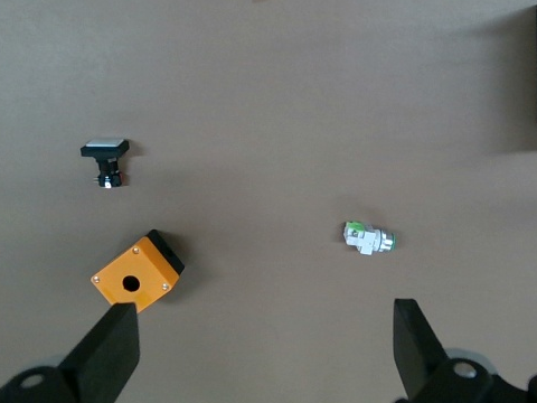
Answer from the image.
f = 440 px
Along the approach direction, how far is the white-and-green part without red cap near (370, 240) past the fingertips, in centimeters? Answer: About 38.7 centimeters.
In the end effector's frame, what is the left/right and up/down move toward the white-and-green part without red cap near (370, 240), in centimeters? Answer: To center the white-and-green part without red cap near (370, 240) on the tool axis, the gripper moves 10.6 centimeters right and 9.2 centimeters down.
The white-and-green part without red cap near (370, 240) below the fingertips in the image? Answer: No.
